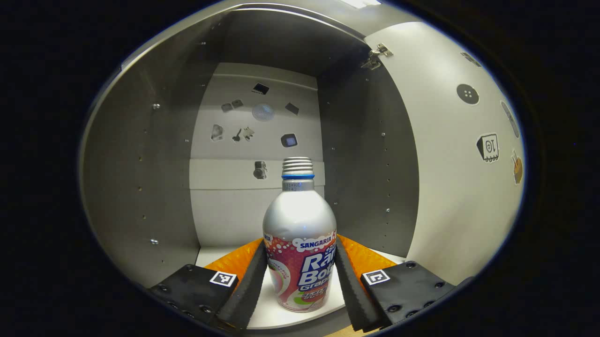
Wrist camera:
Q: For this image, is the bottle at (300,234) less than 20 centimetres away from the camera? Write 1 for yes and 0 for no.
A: 1
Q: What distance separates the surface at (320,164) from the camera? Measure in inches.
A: 16.5 inches.
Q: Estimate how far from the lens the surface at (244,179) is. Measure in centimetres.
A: 32.3 centimetres.
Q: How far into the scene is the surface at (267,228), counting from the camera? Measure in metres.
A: 0.102 metres.
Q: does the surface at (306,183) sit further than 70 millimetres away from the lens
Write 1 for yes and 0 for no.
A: 1
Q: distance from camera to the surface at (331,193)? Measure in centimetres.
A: 39.5 centimetres.
